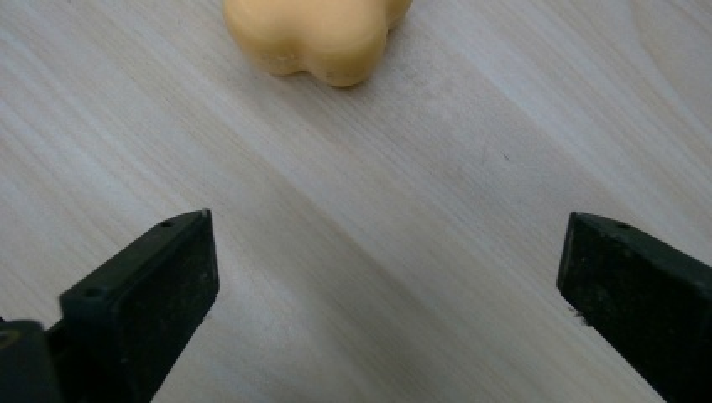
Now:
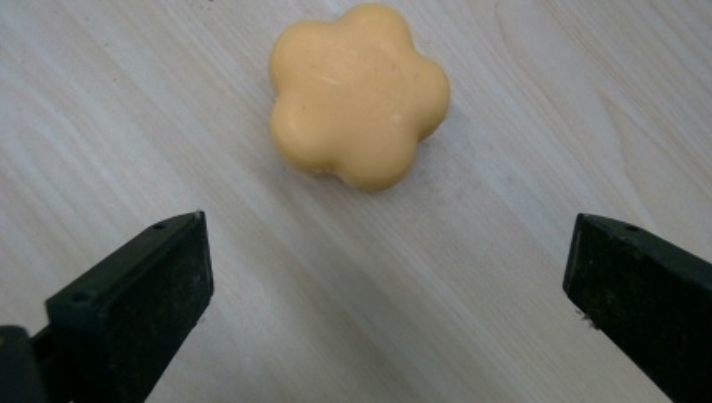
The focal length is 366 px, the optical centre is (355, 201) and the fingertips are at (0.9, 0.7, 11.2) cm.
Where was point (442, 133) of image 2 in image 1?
[422, 20]
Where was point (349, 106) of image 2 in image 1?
out of view
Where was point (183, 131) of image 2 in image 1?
[145, 47]
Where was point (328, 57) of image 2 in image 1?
out of view
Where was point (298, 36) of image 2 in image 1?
out of view
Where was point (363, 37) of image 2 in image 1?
out of view
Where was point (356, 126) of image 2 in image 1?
out of view
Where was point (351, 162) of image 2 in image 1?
[312, 35]
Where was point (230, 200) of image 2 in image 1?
[202, 115]
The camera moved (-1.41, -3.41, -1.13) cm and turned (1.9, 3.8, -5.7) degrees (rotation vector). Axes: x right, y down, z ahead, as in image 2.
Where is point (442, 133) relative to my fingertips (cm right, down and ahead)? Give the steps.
In image 1: (422, 20)
Lens distortion: small
With the camera's turn undone = (422, 20) rotated by (-1.9, -3.8, 5.7) degrees = (413, 43)
Parallax in y = 43 - 133 = -90 px
Pixels from centre = 43 - 201 = -158 px
Depth = (focal length * move down - pixels from centre * move ahead) / parallax = (366 * (-3.41) - (-158) * (-1.13)) / (-90) = (-1248.06 - 178.54) / (-90) = -1426.6 / (-90) = 15.9 cm
Right of the camera = (x - centre x) * depth / focal length = (442 - 355) * 15.9 / 366 = 3.8 cm
Down from the camera = (y - centre y) * depth / focal length = (133 - 201) * 15.9 / 366 = -3.0 cm
From the fingertips = (right, down, depth) - fingertips = (3.8, -3.0, 15.9) - (0.9, 0.7, 11.2) = (2.9, -3.7, 4.7) cm
If I closed now, would that point be between the fingertips? no
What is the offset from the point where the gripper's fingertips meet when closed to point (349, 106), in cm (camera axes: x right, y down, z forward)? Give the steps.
In image 1: out of view, so can't triangulate
Depth by eye ≈ 11.8 cm
Right of the camera = (x - centre x) * depth / focal length = (349 - 355) * 11.8 / 366 = -0.2 cm
Down from the camera = (y - centre y) * depth / focal length = (106 - 201) * 11.8 / 366 = -3.1 cm
From the fingertips = (right, down, depth) - fingertips = (-0.2, -3.1, 11.8) - (0.9, 0.7, 11.2) = (-1.1, -3.8, 0.6) cm
If I closed now, would that point be between the fingertips? no
